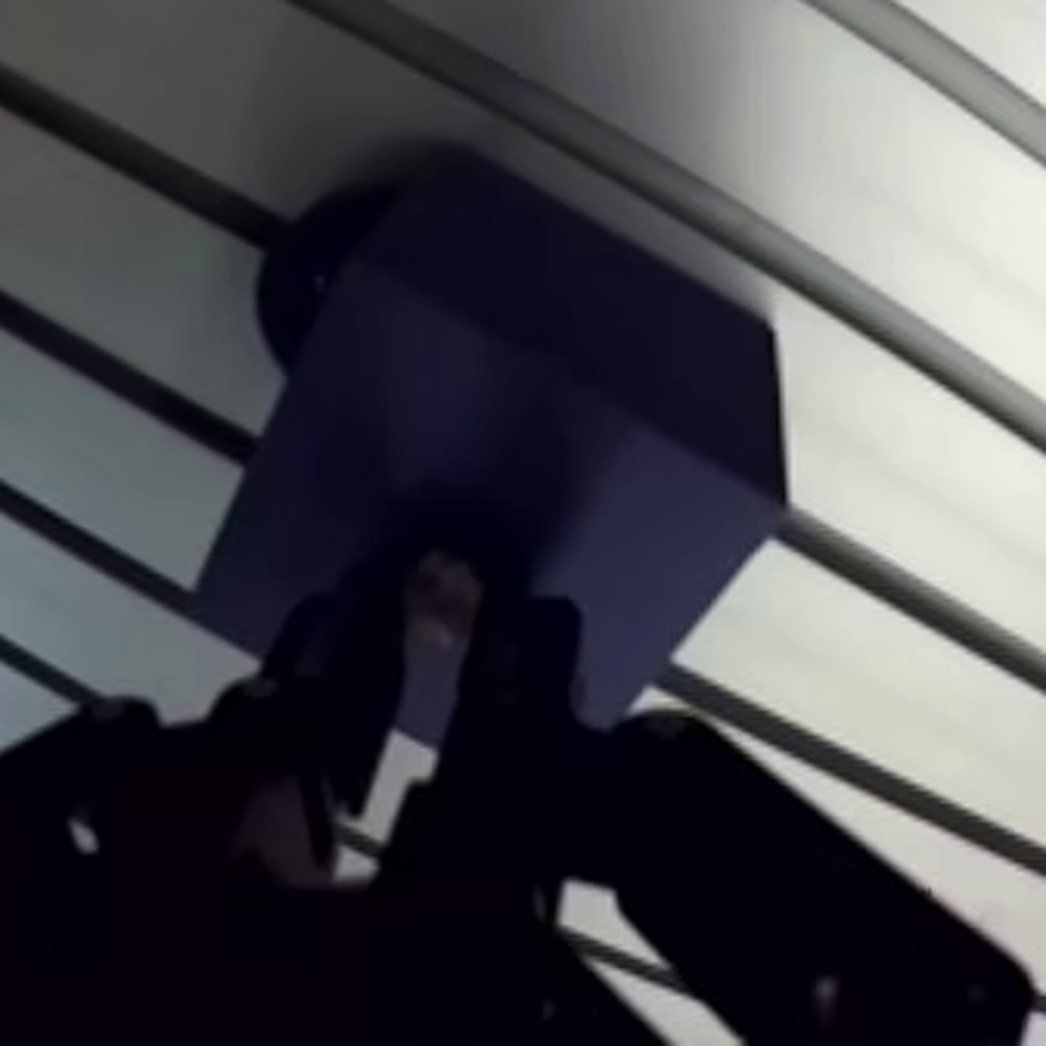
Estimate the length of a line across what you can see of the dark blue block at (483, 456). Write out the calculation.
True size ≈ 7.2 cm
Edges: (293, 373), (736, 567)
Size in pixels = √((736 − 293)² + (567 − 373)²) = 484 px
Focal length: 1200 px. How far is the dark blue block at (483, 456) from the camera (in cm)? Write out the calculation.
Distance from the camera = focal length × true size ÷ size in pixels = 1200 × 7.2 ÷ 484 = 17.9 cm
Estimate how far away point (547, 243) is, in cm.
20.5
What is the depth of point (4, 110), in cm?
22.2
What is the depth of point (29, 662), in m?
0.298
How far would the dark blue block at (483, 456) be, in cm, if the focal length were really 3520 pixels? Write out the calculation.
Distance from the camera = focal length × true size ÷ size in pixels = 3520 × 7.2 ÷ 484 = 52.4 cm
